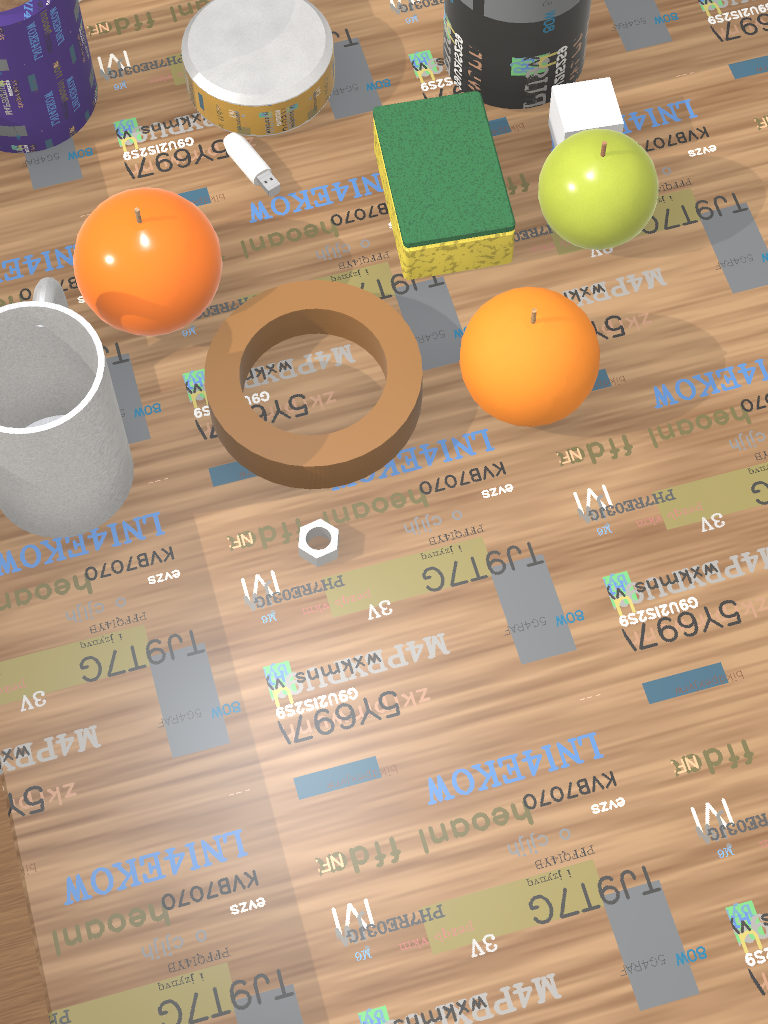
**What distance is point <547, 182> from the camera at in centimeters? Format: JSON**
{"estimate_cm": 102}

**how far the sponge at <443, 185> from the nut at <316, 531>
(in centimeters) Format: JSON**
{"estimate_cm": 20}

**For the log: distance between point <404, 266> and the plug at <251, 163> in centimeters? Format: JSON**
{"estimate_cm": 11}

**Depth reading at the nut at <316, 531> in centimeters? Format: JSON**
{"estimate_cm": 97}

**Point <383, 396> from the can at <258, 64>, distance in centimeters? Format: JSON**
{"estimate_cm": 22}

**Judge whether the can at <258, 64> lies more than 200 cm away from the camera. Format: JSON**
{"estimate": false}

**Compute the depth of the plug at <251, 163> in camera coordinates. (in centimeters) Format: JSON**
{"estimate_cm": 107}

